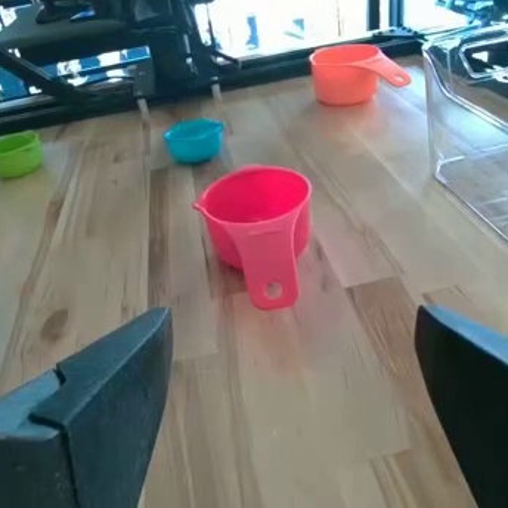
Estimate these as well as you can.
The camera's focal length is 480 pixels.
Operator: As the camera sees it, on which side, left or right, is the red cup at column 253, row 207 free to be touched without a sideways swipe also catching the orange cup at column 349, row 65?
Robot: Left.
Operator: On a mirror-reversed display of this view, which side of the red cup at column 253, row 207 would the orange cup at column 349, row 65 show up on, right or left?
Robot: Left.
